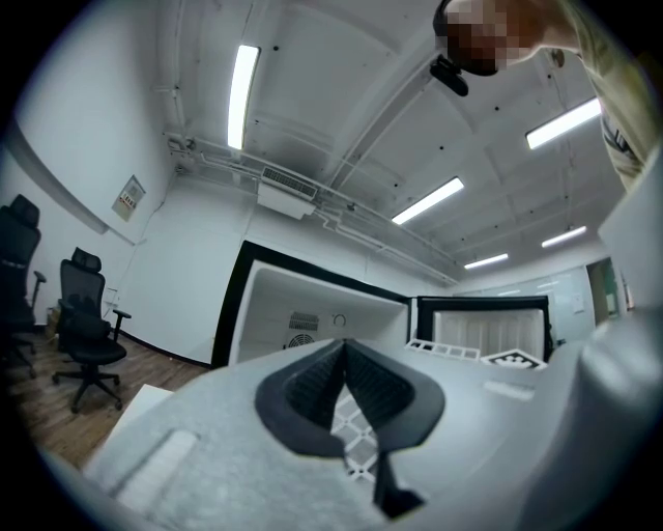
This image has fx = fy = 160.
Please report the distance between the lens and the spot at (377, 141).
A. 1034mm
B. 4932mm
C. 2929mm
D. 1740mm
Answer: D. 1740mm
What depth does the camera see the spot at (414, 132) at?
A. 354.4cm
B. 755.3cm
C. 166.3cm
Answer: C. 166.3cm
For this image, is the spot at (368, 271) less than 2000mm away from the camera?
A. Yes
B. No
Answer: B. No
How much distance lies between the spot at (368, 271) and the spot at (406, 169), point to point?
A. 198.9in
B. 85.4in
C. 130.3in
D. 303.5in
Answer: B. 85.4in
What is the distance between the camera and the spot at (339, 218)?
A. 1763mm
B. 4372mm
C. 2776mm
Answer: C. 2776mm
